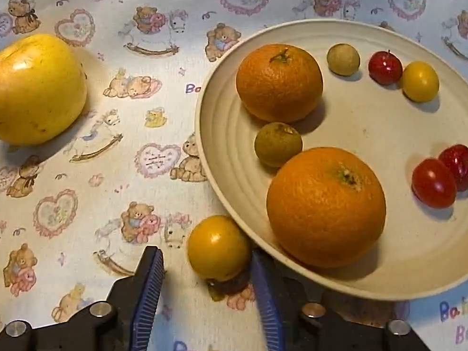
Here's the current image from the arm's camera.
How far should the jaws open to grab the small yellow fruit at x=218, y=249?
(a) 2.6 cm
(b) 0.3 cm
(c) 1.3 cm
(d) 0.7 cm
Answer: (a) 2.6 cm
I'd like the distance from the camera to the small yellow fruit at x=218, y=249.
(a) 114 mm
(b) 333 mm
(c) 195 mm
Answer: (a) 114 mm
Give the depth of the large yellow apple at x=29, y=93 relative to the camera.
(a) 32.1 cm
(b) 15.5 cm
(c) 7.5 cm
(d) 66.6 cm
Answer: (b) 15.5 cm
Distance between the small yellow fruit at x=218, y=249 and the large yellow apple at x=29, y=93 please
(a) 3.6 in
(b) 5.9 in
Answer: (b) 5.9 in
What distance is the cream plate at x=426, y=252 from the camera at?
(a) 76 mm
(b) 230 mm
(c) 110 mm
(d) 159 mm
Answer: (c) 110 mm
